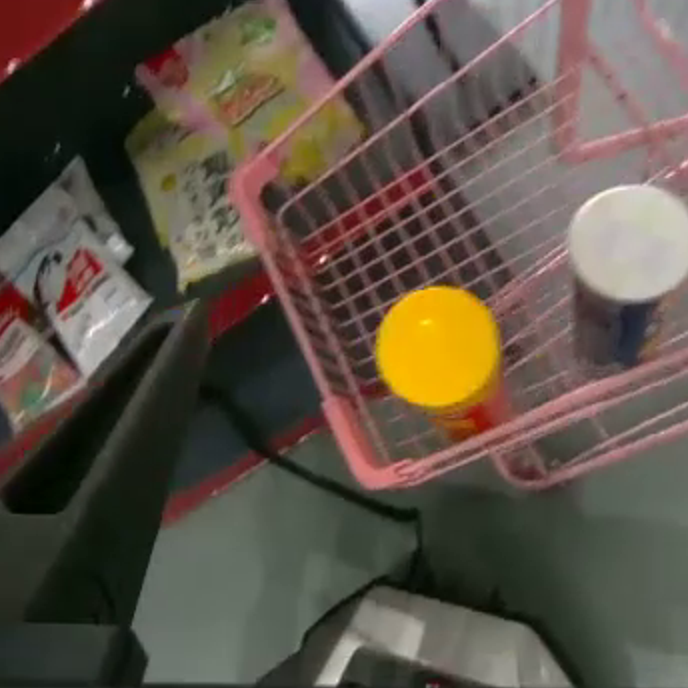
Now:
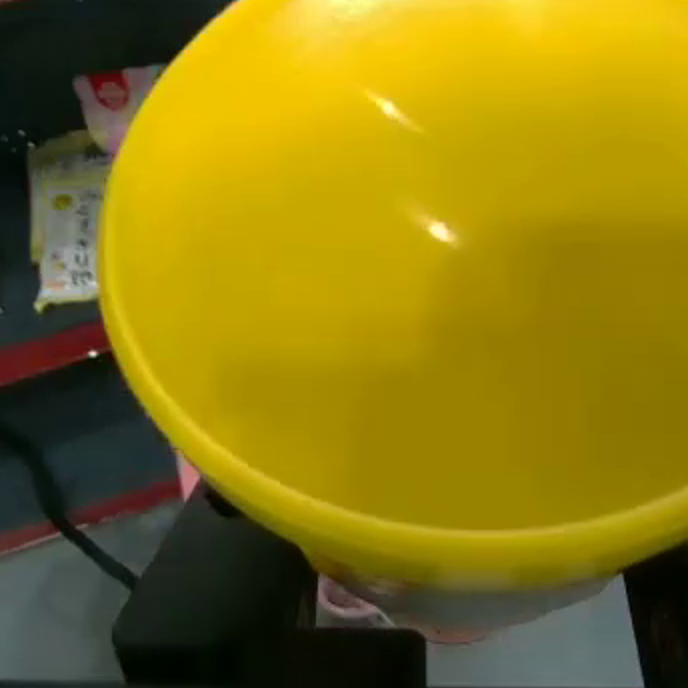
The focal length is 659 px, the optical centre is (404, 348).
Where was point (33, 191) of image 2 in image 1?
[141, 180]
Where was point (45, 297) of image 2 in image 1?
[184, 278]
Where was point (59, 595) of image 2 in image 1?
[284, 509]
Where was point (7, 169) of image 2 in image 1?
[113, 163]
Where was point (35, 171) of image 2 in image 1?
[136, 159]
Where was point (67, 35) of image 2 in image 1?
[114, 18]
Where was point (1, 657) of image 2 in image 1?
[256, 564]
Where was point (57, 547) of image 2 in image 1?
[268, 470]
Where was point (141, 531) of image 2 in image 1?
[333, 443]
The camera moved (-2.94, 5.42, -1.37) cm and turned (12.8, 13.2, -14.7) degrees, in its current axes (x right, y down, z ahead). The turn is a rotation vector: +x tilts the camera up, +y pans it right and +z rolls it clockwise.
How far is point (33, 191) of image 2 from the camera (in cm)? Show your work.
Match in image 1: (141, 180)
Lens distortion: small
Without the rotation = (141, 180) rotated by (-12.8, -13.2, 14.7) degrees = (1, 234)
Disparity in y = 234 - 191 = 43 px
Pixels from centre = 234 - 348 = -114 px
Depth = (focal length * move down - pixels from centre * move ahead) / disparity = (659 * 5.42 - (-114) * (-1.37)) / 43 = (3571.78 - 156.18) / 43 = 3415.6 / 43 = 79.4 cm
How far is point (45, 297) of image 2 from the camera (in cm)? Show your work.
Match in image 1: (184, 278)
Lens distortion: small
Without the rotation = (184, 278) rotated by (-12.8, -13.2, 14.7) degrees = (11, 345)
Disparity in y = 345 - 297 = 48 px
Pixels from centre = 345 - 348 = -3 px
Depth = (focal length * move down - pixels from centre * move ahead) / disparity = (659 * 5.42 - (-3) * (-1.37)) / 48 = (3571.78 - 4.11) / 48 = 3567.67 / 48 = 74.3 cm
